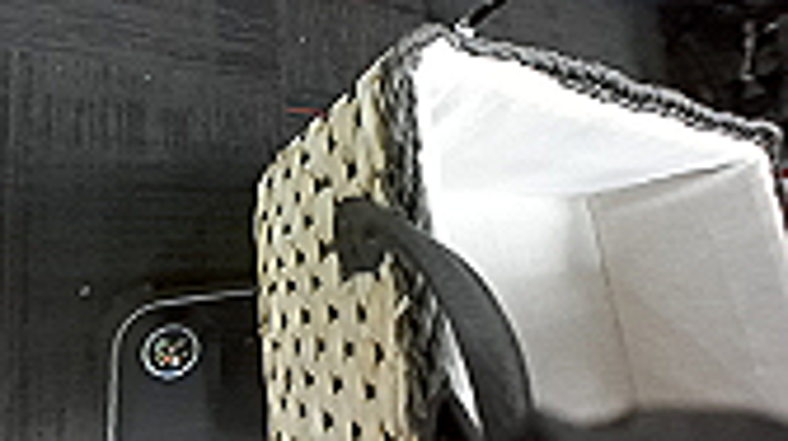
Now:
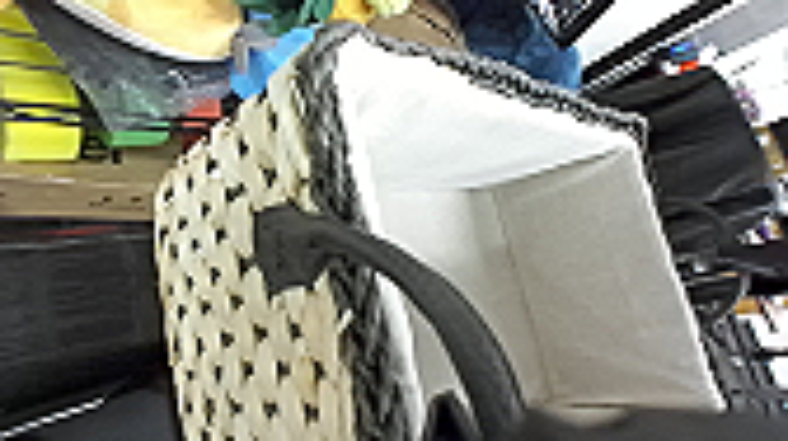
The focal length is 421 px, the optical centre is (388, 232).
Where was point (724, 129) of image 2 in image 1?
out of view
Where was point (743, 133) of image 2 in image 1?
out of view
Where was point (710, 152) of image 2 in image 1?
out of view
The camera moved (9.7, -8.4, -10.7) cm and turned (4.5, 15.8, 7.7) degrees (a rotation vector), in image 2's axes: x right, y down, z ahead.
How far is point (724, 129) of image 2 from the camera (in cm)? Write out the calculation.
Same point in image 1: out of view, so can't triangulate
Estimated depth ≈ 106.7 cm
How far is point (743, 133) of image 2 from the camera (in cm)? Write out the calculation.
Same point in image 1: out of view, so can't triangulate
Estimated depth ≈ 104.6 cm
